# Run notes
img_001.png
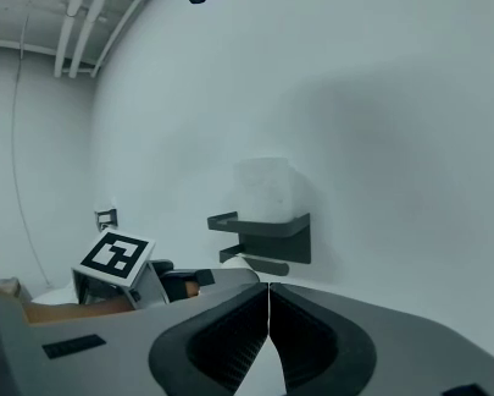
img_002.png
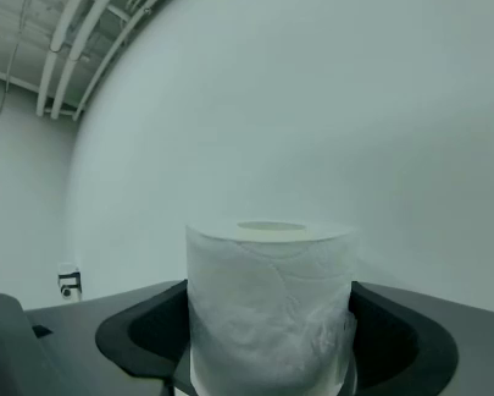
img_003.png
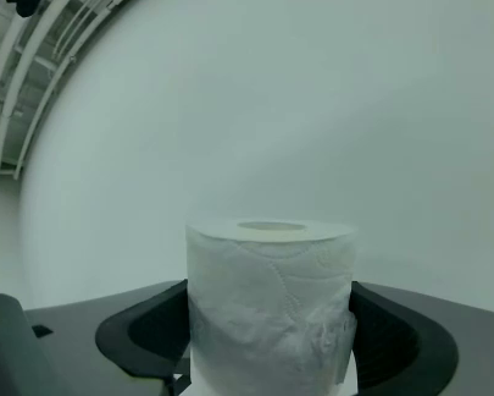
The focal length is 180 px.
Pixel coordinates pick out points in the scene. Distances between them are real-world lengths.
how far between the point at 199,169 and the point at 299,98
164 millimeters
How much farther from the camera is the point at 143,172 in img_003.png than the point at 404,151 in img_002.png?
189 millimeters
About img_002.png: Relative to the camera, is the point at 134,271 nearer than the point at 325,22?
No
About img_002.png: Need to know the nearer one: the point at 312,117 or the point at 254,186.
The point at 312,117
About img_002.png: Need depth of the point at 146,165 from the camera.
358 millimeters
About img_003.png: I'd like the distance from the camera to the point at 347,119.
181 millimeters
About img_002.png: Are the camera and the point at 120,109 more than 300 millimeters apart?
Yes
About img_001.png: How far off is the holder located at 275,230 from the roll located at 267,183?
71 millimeters
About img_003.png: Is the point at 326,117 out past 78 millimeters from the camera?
Yes
